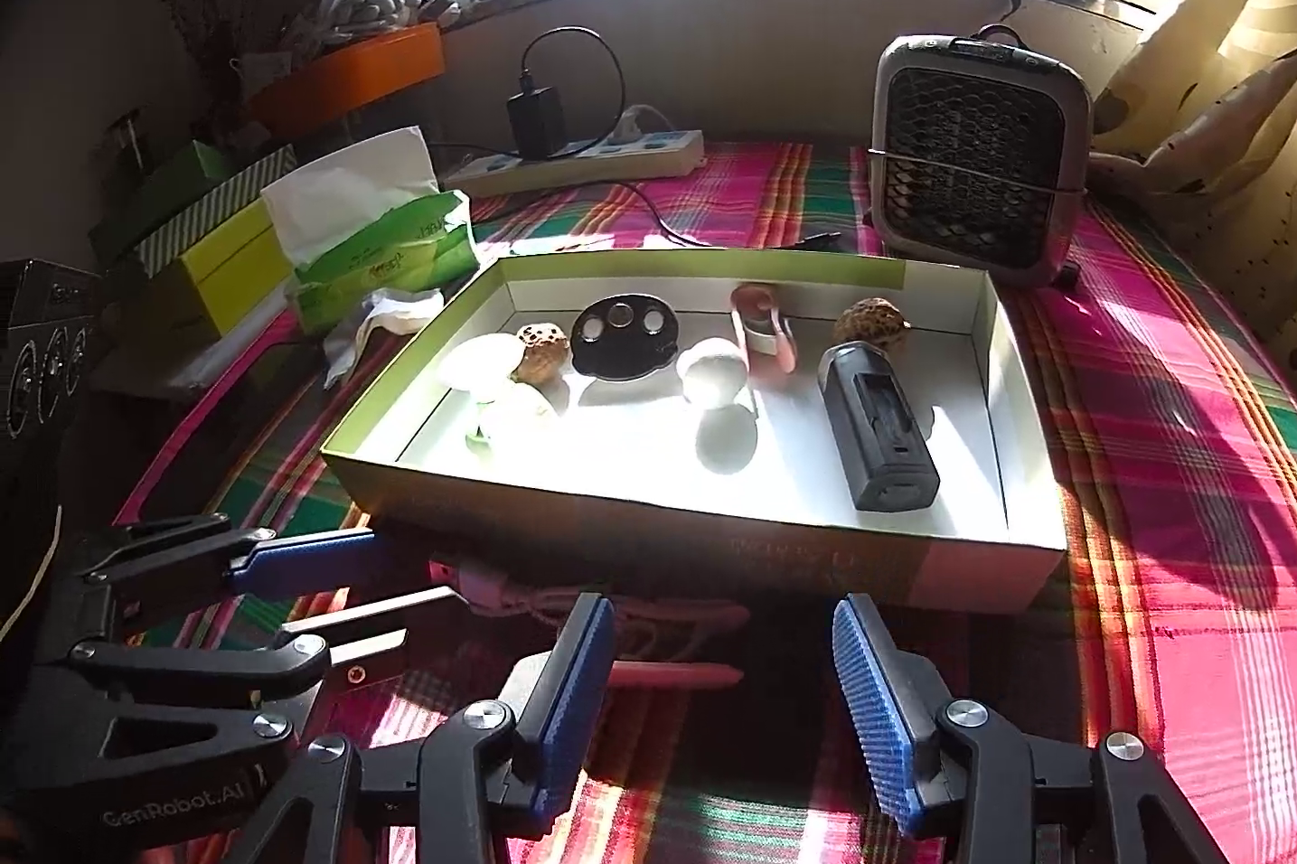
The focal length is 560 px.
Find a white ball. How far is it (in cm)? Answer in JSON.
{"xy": [710, 368], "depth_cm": 20.2}
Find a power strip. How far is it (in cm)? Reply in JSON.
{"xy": [670, 152], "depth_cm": 41.1}
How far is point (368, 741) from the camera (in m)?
0.132
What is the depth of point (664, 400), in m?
0.221
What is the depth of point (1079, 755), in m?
0.066
